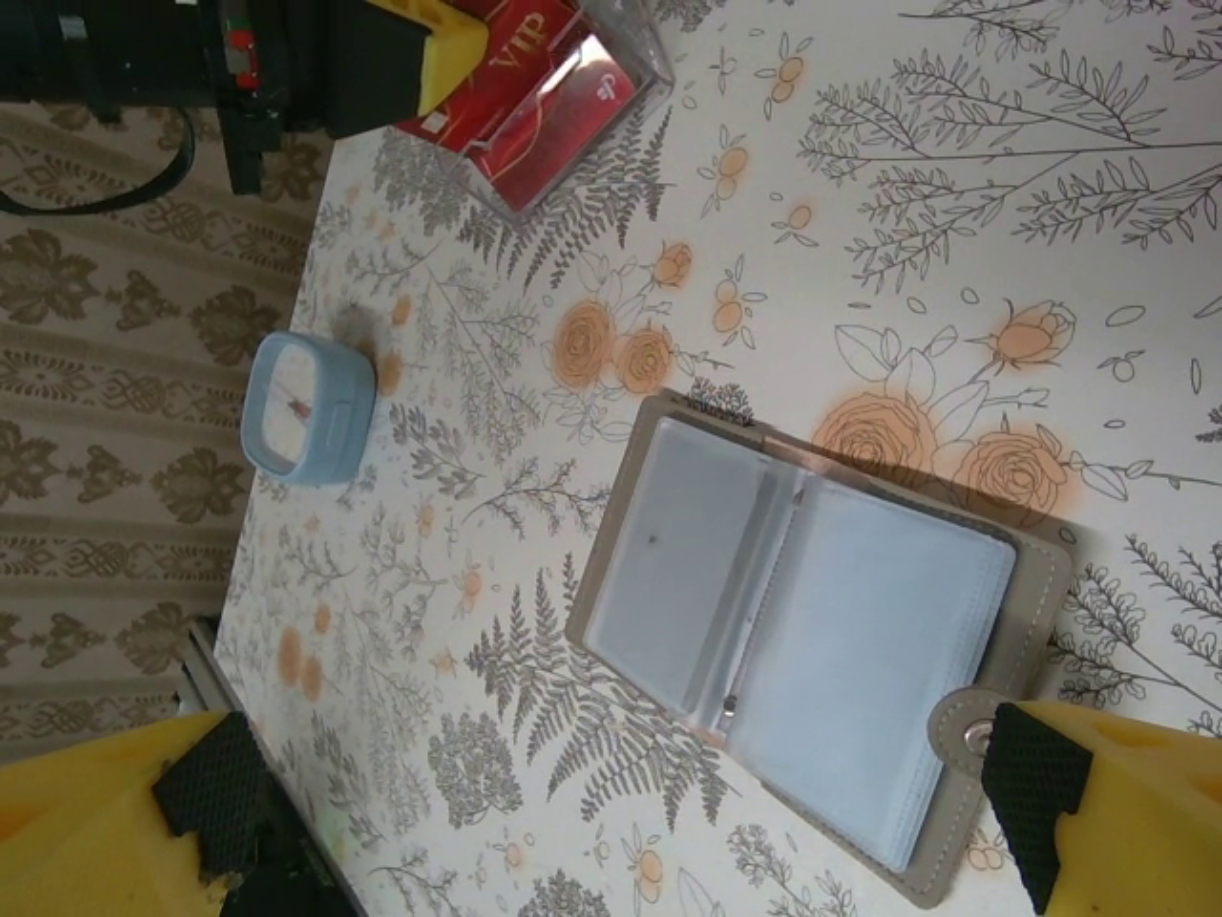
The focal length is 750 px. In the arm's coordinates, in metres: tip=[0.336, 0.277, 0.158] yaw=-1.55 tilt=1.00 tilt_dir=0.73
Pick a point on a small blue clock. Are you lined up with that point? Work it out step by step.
Small blue clock: at (308, 411)
Where the gripper would land if it went straight down: (969, 695)
Gap right in the picture ≈ -0.365 m
Gap up in the picture ≈ 0.156 m
Picture right, in the arm's axes = (cos(yaw), sin(yaw)) = (cos(-1.55), sin(-1.55)) = (0.021, -1.000)
Picture up, in the arm's axes = (-sin(yaw), cos(yaw)) = (1.000, 0.021)
Move = gap right · picture right + gap up · picture up = -0.365 · (0.021, -1.000) + 0.156 · (1.000, 0.021) = (0.148, 0.368) m
New position = tip + move = (0.336, 0.277) + (0.148, 0.368) = (0.484, 0.645) m
Length of the move = √(0.148² + 0.368²) = 0.397 m
Lined up (within 0.02 m)? 0.397 ≥ 0.02, so no
